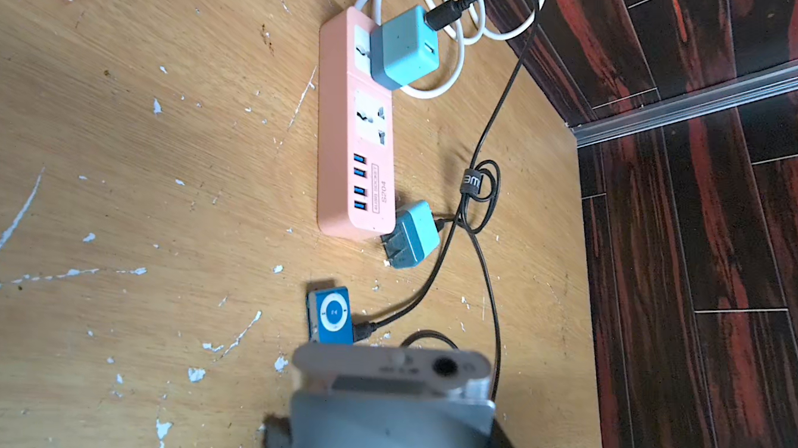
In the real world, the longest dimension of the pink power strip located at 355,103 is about 162 mm.
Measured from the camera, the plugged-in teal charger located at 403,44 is 286 mm away.
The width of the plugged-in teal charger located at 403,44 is 53 mm.
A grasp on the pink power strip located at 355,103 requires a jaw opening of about 56 mm.
